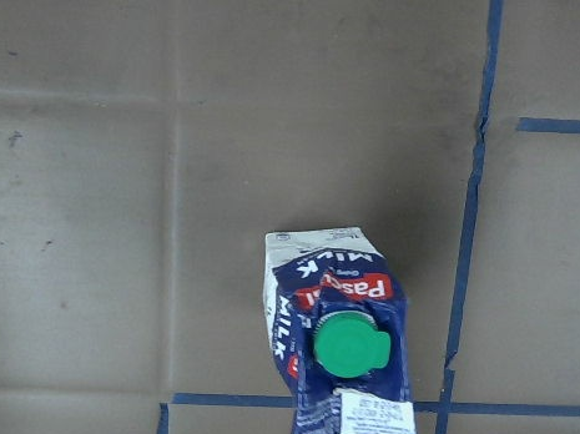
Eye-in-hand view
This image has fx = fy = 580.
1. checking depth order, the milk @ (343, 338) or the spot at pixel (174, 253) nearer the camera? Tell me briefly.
Should be the milk @ (343, 338).
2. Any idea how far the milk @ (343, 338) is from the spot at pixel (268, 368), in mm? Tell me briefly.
The distance is about 215 mm.
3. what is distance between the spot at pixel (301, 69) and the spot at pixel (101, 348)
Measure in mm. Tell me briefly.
About 271 mm.
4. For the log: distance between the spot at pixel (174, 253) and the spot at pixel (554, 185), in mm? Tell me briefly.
Looks like 304 mm.
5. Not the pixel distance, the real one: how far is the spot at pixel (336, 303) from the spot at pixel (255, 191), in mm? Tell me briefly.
Best guess: 187 mm.
